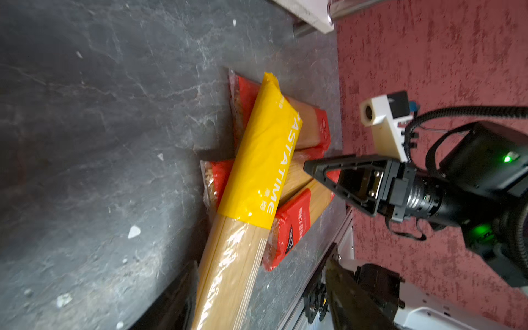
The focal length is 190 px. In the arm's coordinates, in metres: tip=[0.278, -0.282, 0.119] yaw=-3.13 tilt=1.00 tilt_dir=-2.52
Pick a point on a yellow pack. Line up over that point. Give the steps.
Yellow pack: at (259, 172)
Spot straight below the gripper: (160, 229)
Error right in the picture ≈ 0.077 m
Error up in the picture ≈ 0.046 m
Picture right, in the arm's axes = (cos(yaw), sin(yaw)) = (cos(-3.13), sin(-3.13)) = (-1.000, -0.012)
Picture up, in the arm's axes = (-sin(yaw), cos(yaw)) = (0.012, -1.000)
Move = error right · picture right + error up · picture up = 0.077 · (-1.000, -0.012) + 0.046 · (0.012, -1.000) = (-0.076, -0.047) m
Target = tip + move = (0.278, -0.282) + (-0.076, -0.047) = (0.202, -0.329) m
Distance to move = √((-0.076)² + (-0.047)²) = 0.089 m
Already lined up (within 0.02 m)? 0.089 ≥ 0.02, so no
